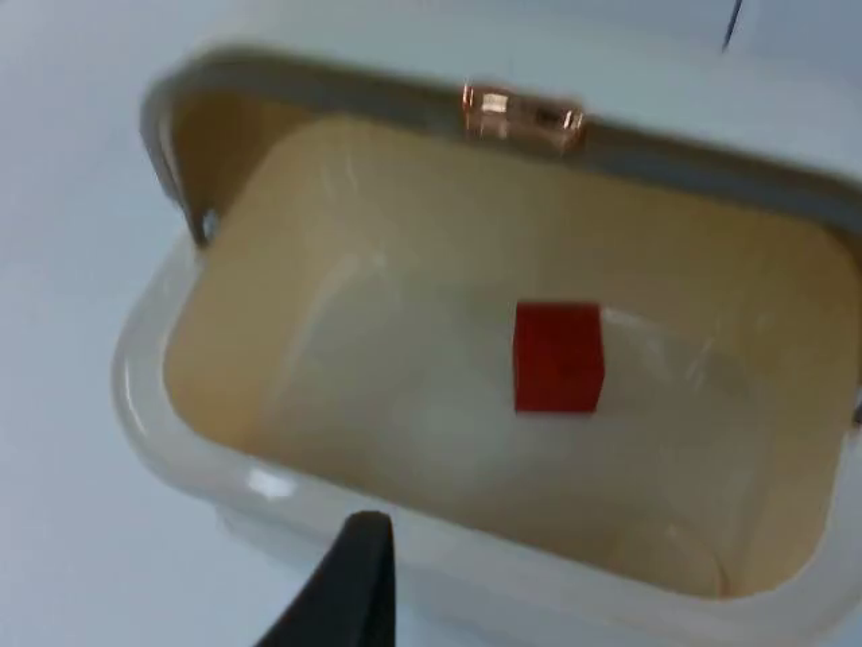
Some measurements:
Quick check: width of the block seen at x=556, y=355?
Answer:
50 mm.
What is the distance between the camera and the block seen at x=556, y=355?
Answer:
469 mm.
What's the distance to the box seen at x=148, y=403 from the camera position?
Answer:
376 mm.
